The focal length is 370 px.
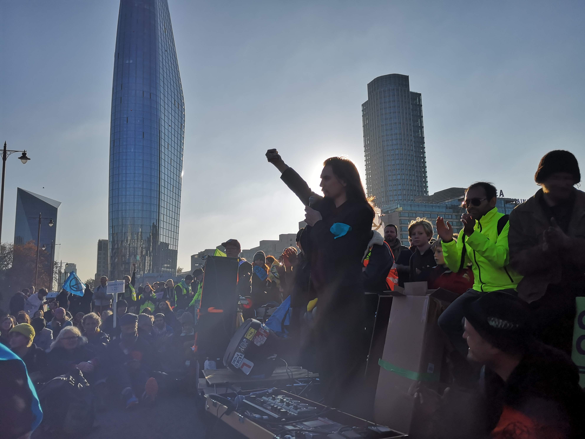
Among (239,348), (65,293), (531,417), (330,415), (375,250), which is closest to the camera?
(531,417)

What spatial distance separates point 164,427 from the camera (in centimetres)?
389

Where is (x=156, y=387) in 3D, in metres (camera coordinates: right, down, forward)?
(-1.81, 2.24, 4.92)

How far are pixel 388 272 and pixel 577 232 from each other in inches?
51.4

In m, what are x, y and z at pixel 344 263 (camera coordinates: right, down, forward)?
(0.31, 0.27, 2.22)

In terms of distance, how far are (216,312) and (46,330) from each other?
12.7ft

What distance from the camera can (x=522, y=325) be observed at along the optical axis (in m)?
1.48

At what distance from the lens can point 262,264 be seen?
6.79m

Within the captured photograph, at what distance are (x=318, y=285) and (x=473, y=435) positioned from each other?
107 cm

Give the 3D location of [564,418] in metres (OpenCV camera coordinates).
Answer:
(0.97, 0.71, 1.31)

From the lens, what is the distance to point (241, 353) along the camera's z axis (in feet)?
13.0

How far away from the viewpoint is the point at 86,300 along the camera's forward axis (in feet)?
40.4

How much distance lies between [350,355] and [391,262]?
99 cm

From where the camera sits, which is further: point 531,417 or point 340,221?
point 340,221

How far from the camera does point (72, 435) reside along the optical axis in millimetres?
3605

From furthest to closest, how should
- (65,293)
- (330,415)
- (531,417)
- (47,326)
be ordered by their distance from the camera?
(65,293) > (47,326) > (330,415) > (531,417)

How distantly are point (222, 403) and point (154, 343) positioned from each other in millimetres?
4668

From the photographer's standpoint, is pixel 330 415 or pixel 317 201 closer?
pixel 330 415

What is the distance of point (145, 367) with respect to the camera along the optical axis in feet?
17.6

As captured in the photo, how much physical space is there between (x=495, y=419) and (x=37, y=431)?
400cm

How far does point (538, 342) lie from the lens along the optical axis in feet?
4.86

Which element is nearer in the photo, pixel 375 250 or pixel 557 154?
pixel 557 154

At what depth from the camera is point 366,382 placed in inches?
98.1
